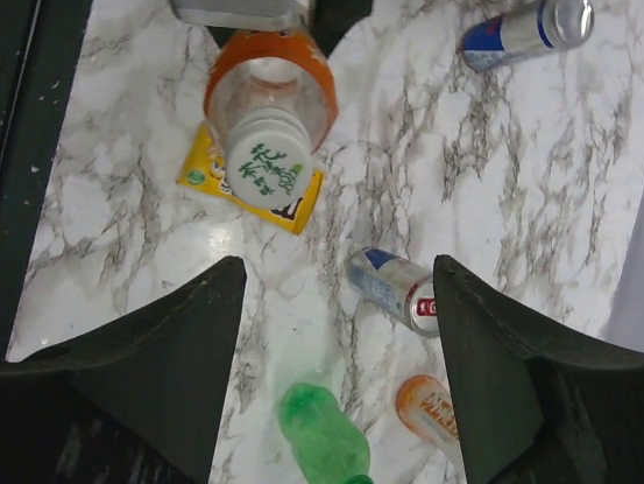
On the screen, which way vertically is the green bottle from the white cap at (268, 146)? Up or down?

down

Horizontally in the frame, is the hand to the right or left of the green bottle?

right

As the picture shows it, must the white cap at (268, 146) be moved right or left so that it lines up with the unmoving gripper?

right

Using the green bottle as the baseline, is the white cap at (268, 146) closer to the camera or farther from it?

closer

